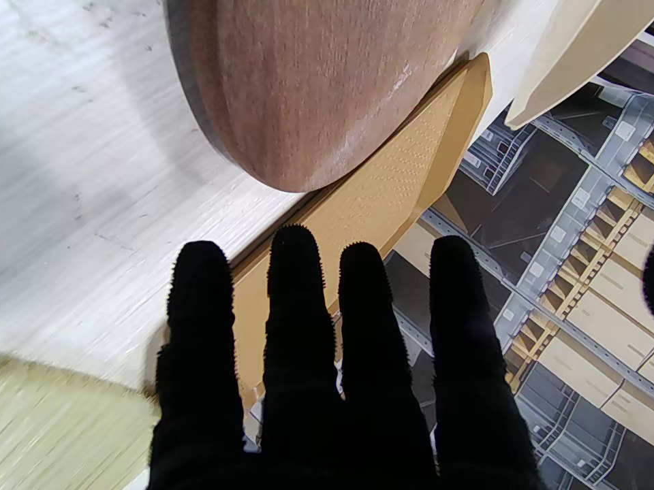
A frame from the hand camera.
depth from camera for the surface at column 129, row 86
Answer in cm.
11.0 cm.
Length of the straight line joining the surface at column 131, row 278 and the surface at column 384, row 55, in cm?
16.0 cm.
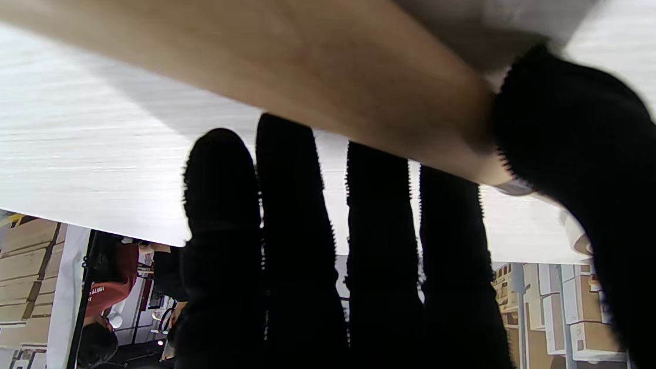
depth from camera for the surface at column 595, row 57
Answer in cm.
8.0 cm.
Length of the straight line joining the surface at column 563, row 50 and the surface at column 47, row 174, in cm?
24.2 cm.
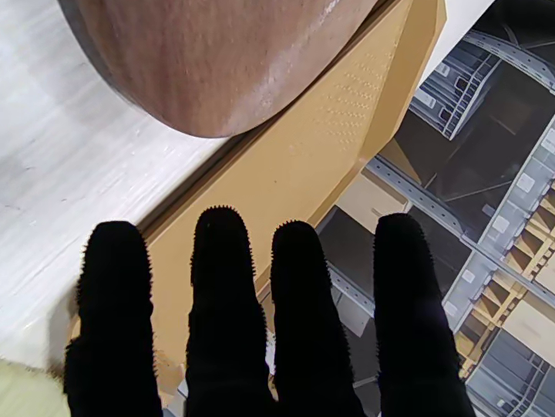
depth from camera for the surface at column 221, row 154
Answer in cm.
23.9 cm.
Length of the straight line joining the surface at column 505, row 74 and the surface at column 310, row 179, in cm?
57.3 cm.
